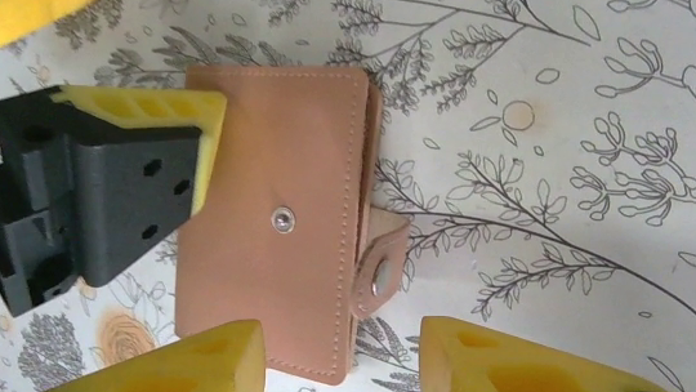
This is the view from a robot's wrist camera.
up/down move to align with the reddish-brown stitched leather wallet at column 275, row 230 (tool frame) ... down: 25 millimeters
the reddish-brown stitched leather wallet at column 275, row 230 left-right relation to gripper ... left
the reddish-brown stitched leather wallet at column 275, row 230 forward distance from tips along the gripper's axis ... 74 millimeters
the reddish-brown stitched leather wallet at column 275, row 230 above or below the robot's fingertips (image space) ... above
